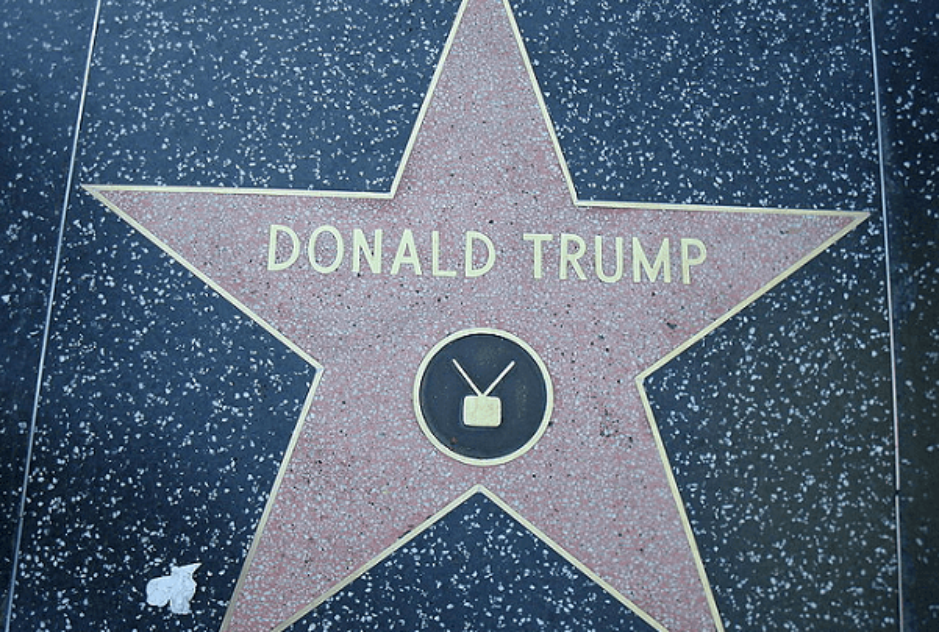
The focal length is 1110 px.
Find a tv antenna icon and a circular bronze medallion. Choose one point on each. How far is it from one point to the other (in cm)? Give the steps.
Tv antenna icon: pixel (481, 401), depth: about 119.6 cm
Circular bronze medallion: pixel (483, 397), depth: about 119.8 cm
Difference across the image: about 0.5 cm
Depth difference = 119.8 - 119.6 = 0.2 cm
Distance = sqrt(difference across the image^2 + depth difference^2) = sqrt(0.5^2 + 0.2^2) = 0.5 cm
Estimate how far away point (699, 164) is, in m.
1.257
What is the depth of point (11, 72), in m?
1.260
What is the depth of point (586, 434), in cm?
119.7
